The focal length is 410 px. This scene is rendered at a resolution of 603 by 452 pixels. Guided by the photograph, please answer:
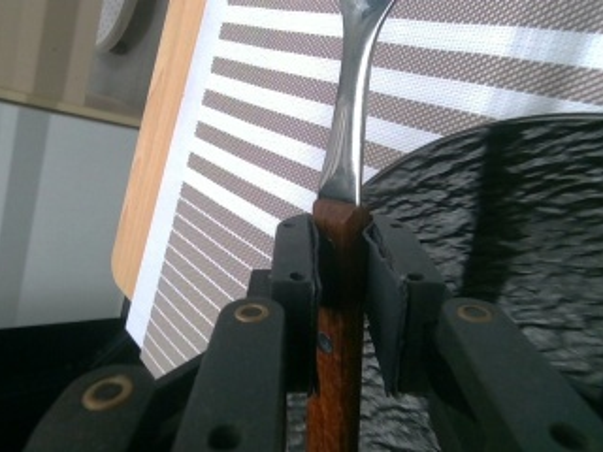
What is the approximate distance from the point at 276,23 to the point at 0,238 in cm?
120.1

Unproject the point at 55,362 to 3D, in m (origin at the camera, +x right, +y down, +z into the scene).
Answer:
(-0.672, 0.374, 1.105)

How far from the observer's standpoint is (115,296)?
136.6 centimetres

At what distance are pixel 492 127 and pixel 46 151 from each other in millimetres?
1268

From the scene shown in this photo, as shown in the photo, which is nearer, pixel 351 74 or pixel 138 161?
pixel 351 74

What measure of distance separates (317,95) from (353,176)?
12.6 centimetres

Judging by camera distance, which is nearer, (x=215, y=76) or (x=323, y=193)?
(x=323, y=193)

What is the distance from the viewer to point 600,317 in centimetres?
12.7

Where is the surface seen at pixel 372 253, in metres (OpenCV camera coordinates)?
(0.016, 0.006, 0.093)

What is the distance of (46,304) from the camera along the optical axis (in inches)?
48.67

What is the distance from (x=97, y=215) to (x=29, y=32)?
52.0 centimetres

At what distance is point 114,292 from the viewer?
4.450 feet

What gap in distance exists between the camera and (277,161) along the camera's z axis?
236mm

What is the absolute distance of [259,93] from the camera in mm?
249

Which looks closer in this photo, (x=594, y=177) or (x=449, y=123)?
(x=594, y=177)

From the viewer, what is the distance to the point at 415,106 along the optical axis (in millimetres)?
181

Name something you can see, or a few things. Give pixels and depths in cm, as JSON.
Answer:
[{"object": "fork", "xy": [338, 234], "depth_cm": 9.7}, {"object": "black plate", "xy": [558, 245], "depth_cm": 13.2}, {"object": "striped placemat", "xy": [257, 121], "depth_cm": 24.9}]

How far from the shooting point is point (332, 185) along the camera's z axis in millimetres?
113
